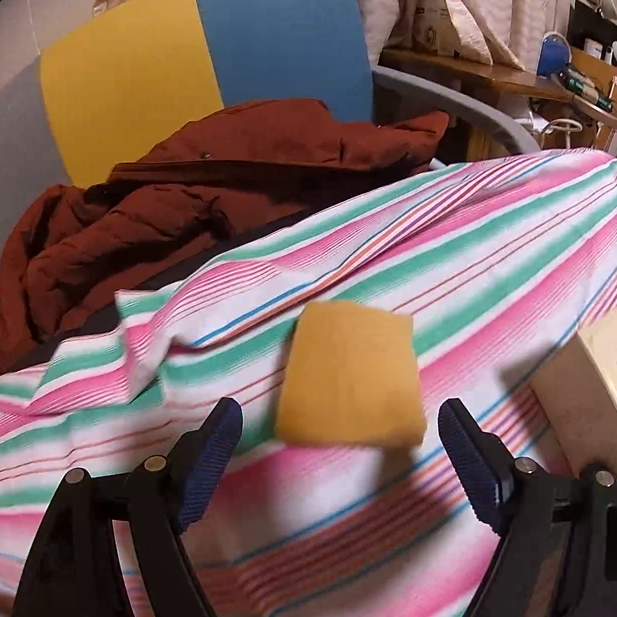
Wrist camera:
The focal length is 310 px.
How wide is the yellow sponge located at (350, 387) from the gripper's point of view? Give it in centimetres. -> The yellow sponge located at (350, 387): about 5.9 centimetres.
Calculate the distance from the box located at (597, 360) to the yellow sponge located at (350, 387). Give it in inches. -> Estimated: 4.3 inches.
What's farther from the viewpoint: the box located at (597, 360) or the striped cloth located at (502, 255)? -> The striped cloth, it's more distant.
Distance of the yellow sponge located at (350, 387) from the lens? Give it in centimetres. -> It's about 12.8 centimetres away.
